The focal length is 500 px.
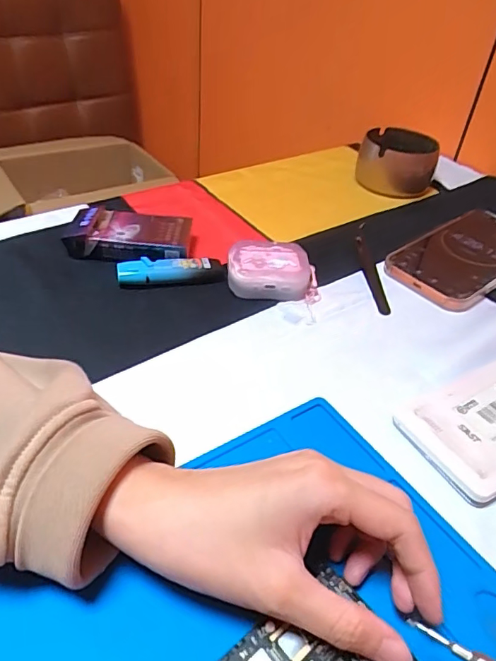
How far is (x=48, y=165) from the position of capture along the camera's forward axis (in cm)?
106.6

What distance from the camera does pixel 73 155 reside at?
106.9 cm

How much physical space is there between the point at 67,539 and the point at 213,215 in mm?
346

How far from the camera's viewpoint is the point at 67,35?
42.27 inches

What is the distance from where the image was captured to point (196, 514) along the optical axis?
0.669ft

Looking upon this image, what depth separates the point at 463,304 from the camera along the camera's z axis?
40.6 centimetres

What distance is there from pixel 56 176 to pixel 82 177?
0.054m

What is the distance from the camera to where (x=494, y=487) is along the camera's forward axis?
272mm

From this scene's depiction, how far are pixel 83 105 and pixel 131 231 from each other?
0.946 m

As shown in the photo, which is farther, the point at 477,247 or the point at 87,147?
the point at 87,147

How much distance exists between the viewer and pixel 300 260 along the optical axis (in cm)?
40.1

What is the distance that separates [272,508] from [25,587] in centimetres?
12.0

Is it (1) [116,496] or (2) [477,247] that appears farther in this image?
(2) [477,247]

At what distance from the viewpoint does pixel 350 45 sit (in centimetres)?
136.5

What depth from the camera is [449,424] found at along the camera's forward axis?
30.3 centimetres

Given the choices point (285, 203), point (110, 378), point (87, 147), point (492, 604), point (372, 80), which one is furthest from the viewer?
point (372, 80)

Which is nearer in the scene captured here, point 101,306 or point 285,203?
point 101,306

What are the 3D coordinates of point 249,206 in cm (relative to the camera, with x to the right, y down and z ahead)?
(0.2, -13.7, 55.5)

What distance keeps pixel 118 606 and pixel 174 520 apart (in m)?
0.056

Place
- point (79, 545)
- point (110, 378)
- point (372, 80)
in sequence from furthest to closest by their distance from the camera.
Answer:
point (372, 80) > point (110, 378) > point (79, 545)

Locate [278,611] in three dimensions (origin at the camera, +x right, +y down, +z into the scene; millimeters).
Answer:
(12, 109, 194)

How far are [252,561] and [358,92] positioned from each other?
5.493 ft

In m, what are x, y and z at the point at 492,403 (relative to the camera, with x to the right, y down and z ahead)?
(0.155, 0.046, 0.318)
